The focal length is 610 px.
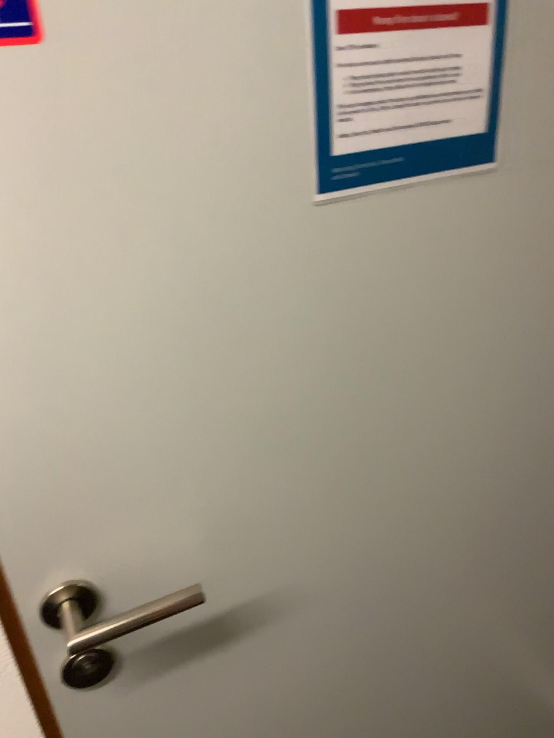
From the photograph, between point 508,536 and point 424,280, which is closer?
point 424,280

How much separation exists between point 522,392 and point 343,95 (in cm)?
44

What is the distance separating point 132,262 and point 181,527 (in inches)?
10.7

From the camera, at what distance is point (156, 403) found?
543 mm

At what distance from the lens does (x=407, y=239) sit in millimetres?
604

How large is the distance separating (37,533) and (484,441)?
0.53 meters

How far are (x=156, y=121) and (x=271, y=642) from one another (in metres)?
0.59

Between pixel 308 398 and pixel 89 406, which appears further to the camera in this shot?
pixel 308 398

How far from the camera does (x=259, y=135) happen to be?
497mm

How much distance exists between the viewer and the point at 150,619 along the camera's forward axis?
632 mm

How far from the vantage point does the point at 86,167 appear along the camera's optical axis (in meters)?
0.45

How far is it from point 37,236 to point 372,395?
0.37 metres

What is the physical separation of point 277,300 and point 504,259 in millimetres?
274

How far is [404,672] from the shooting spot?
0.89m

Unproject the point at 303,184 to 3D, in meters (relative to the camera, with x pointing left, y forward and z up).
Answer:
(-0.02, 0.53, 0.15)

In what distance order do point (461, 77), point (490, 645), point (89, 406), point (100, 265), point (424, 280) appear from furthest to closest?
point (490, 645), point (424, 280), point (461, 77), point (89, 406), point (100, 265)

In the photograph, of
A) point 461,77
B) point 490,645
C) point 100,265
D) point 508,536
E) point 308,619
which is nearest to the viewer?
point 100,265

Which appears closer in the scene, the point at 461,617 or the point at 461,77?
the point at 461,77

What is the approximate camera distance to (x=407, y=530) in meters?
0.77

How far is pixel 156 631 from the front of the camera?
2.11ft

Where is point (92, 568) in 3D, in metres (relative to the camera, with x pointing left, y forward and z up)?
(0.17, 0.58, -0.20)

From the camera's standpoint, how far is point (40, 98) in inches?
16.4

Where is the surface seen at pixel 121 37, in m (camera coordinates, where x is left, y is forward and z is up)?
(0.11, 0.43, 0.23)
